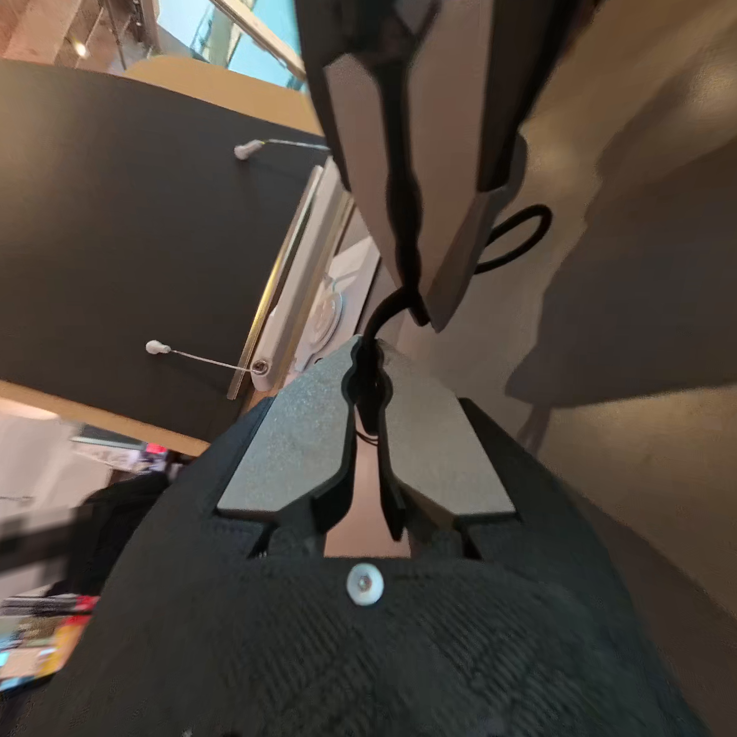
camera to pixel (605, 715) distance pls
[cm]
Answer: 3.8 centimetres
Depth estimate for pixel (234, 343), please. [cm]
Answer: 24.5 centimetres
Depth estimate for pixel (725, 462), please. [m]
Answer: 0.095 metres
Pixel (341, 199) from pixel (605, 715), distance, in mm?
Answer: 305 millimetres
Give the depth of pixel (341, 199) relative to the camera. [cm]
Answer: 27.1 centimetres
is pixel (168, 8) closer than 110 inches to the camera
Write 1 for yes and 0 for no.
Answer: 0
